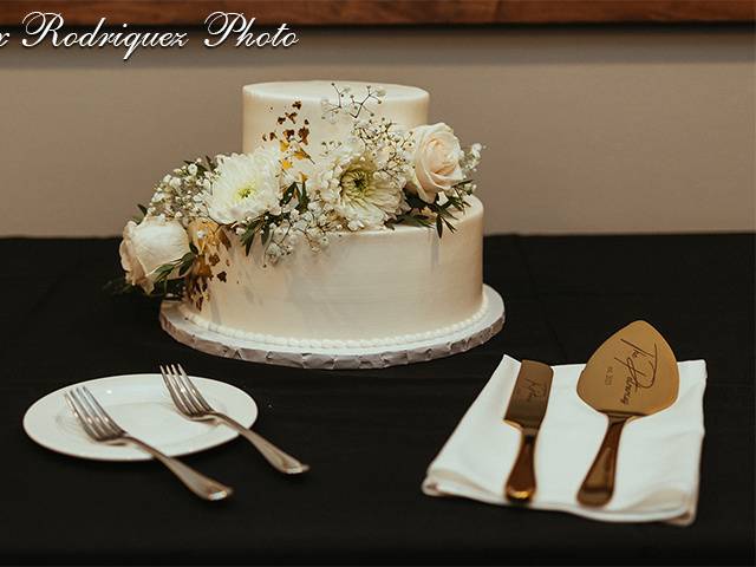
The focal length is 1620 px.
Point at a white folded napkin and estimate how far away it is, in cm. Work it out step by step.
Location: (577, 448)
Edges: (442, 450), (699, 453)
Size in pixels = √((699 − 442)² + (453 − 450)²) = 257 px
True size ≈ 18.3 cm
Distance from the camera = focal length × true size ÷ size in pixels = 1620 × 18.3 ÷ 257 = 115.4 cm
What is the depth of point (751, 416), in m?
1.26
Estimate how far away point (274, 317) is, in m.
1.41
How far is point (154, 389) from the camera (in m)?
1.27
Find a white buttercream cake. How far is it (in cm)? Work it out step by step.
Location: (353, 262)
Edges: (242, 92), (424, 338)
Size in pixels = √((424 − 242)² + (338 − 92)²) = 306 px
True size ≈ 26.6 cm
Distance from the camera = focal length × true size ÷ size in pixels = 1620 × 26.6 ÷ 306 = 140.8 cm
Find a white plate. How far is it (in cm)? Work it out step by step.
Location: (137, 417)
Edges: (24, 424), (255, 412)
Size in pixels = √((255 − 24)² + (424 − 412)²) = 231 px
True size ≈ 17.5 cm
Distance from the camera = focal length × true size ÷ size in pixels = 1620 × 17.5 ÷ 231 = 122.7 cm
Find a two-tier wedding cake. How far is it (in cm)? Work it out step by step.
Location: (323, 233)
Edges: (121, 251), (482, 222)
Size in pixels = √((482 − 121)² + (251 − 222)²) = 362 px
True size ≈ 31.4 cm
Distance from the camera = focal length × true size ÷ size in pixels = 1620 × 31.4 ÷ 362 = 140.5 cm
